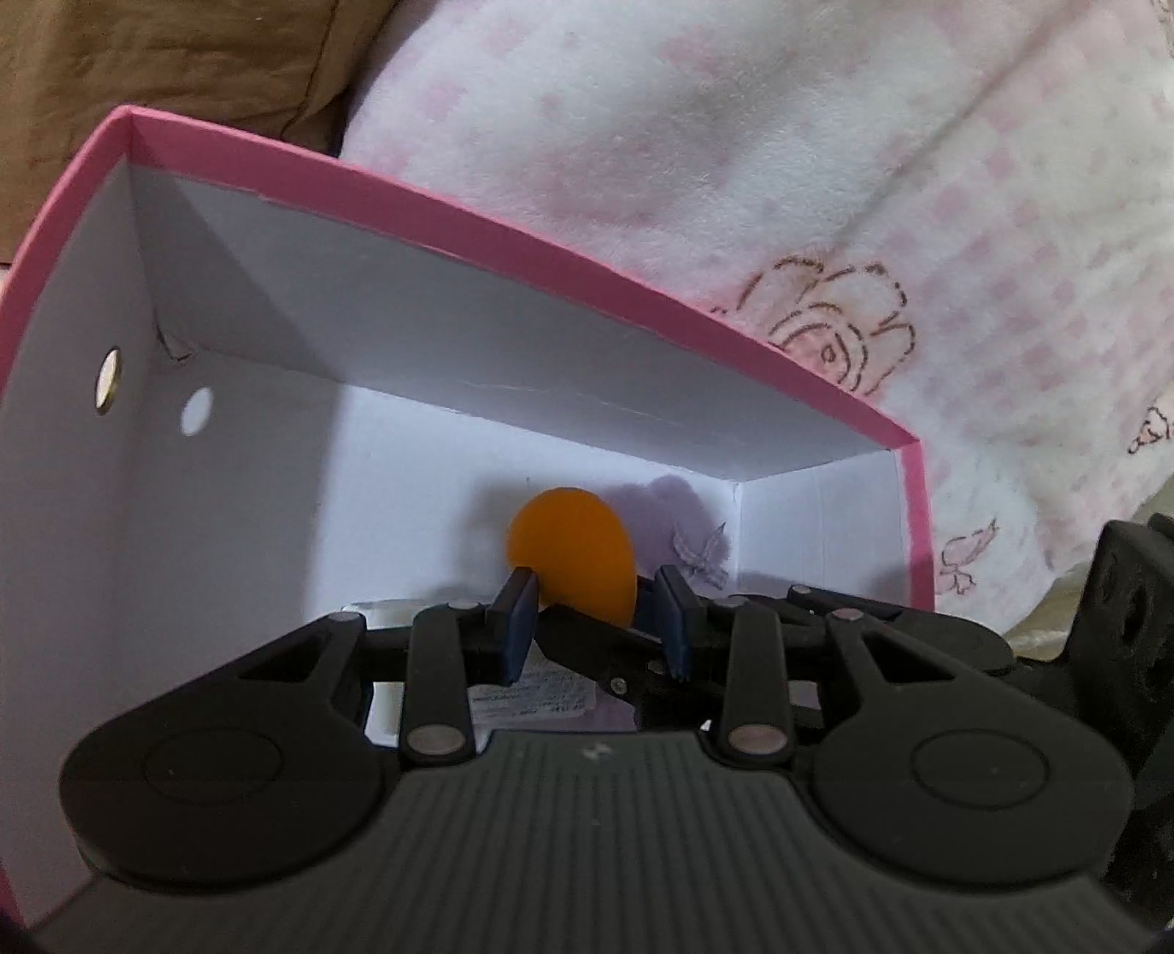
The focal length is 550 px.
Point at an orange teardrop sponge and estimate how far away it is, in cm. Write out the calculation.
Position in the image: (564, 534)
Endpoints: (508, 529), (635, 568)
Size in the image = sqrt((635 - 508)**2 + (568 - 529)**2) = 133 px
Actual size ~ 4.0 cm
Depth = focal length * actual size / size in the image = 550 * 4.0 / 133 = 16.5 cm
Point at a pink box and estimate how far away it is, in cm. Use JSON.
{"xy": [356, 369], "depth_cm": 16.7}
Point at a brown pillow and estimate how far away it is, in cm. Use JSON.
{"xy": [266, 67], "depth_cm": 10.3}
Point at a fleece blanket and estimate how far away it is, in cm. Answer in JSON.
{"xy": [927, 197], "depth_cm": 15.3}
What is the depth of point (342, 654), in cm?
7.5
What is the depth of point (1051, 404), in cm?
22.0
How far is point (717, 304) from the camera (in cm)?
18.0
